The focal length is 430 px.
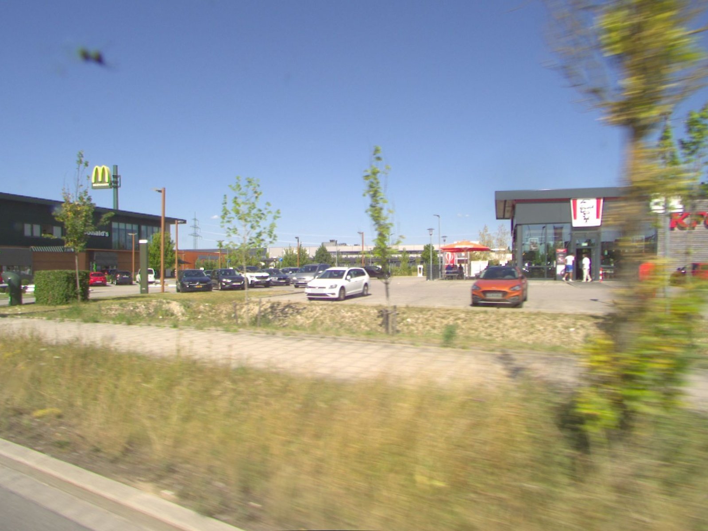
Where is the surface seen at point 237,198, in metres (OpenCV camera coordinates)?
(-4.14, -2.27, 15.14)

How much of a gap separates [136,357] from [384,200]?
780cm

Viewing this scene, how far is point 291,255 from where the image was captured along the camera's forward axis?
2631 inches

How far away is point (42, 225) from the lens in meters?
49.3

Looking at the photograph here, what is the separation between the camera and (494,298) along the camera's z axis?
16.1m

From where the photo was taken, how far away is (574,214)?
32.2 m

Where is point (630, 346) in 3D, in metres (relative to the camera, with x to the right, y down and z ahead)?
(1.66, 0.47, 2.72)

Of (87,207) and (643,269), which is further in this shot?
(87,207)

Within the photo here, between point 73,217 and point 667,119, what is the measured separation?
19.7 metres

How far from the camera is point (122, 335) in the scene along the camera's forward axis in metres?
9.62

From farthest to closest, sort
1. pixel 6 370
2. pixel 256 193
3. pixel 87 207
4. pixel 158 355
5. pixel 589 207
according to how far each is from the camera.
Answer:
pixel 589 207 > pixel 87 207 > pixel 256 193 > pixel 158 355 > pixel 6 370

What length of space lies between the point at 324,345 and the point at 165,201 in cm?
2097

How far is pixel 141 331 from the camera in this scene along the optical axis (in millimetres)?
10072

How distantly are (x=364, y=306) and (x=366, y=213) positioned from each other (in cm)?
599

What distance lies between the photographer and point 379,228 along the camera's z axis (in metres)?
12.2

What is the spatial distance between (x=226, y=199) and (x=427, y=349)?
1000cm

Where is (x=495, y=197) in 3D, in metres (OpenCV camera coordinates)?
(10.64, -4.92, 33.70)

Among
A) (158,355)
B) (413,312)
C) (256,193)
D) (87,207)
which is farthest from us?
(87,207)

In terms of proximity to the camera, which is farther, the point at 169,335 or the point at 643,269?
the point at 169,335

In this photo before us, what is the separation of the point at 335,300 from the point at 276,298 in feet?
10.9

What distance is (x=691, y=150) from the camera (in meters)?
10.1

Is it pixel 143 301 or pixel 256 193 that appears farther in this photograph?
pixel 143 301

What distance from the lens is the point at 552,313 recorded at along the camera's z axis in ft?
48.7
